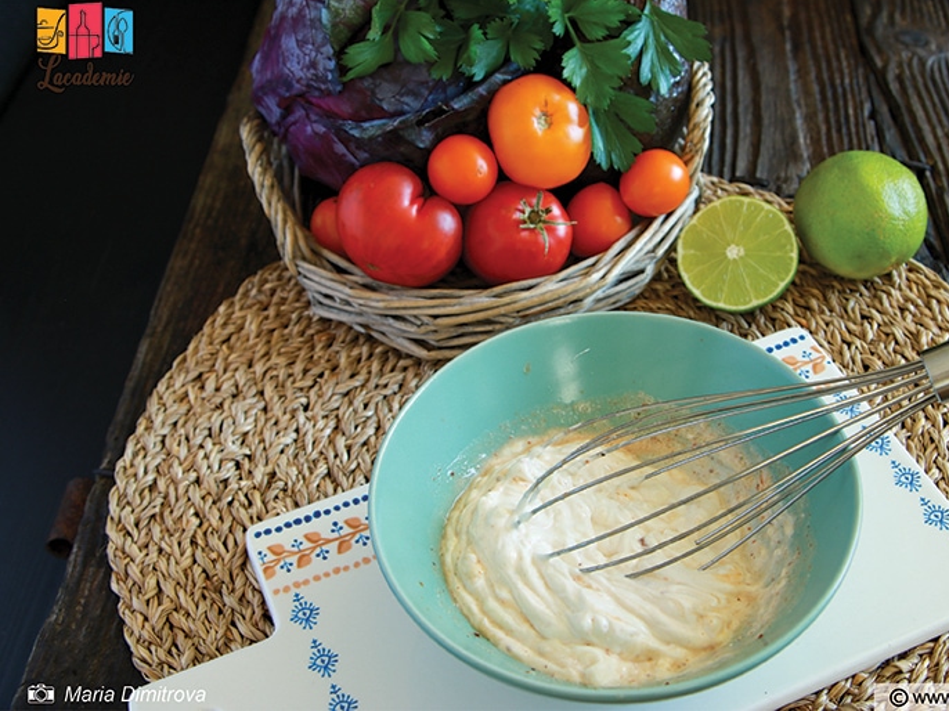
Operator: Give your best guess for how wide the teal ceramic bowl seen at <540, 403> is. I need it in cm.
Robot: 18.5 cm.
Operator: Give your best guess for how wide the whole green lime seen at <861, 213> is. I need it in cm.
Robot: 5.9 cm.
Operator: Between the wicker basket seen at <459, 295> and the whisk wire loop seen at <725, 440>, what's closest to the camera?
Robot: The whisk wire loop.
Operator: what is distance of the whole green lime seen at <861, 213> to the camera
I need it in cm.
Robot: 65.7 cm.
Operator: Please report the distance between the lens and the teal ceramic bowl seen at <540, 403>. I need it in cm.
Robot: 59.5 cm.
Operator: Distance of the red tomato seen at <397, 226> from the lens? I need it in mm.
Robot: 630 mm.
